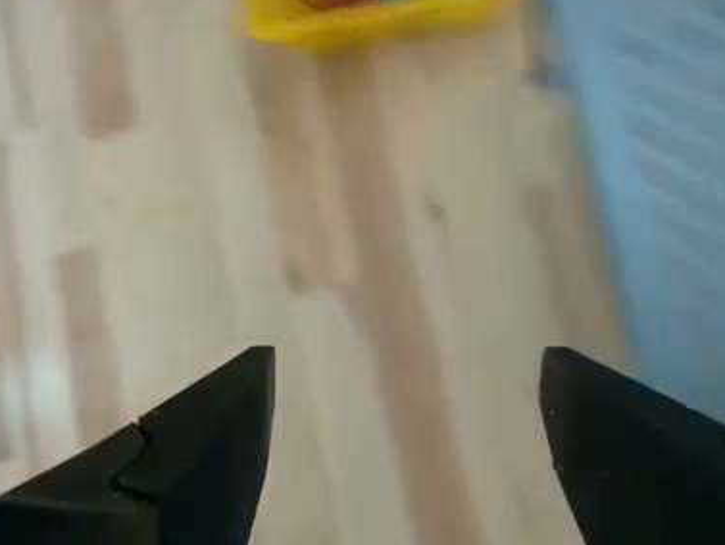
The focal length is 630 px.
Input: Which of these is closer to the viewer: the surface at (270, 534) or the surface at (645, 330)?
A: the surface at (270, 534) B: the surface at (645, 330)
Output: B
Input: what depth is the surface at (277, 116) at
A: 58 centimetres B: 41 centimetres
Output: B
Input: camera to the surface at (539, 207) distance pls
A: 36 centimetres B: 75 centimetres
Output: A
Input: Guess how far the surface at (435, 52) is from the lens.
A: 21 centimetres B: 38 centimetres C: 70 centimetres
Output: B
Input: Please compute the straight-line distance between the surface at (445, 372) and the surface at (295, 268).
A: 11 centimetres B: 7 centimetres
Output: A
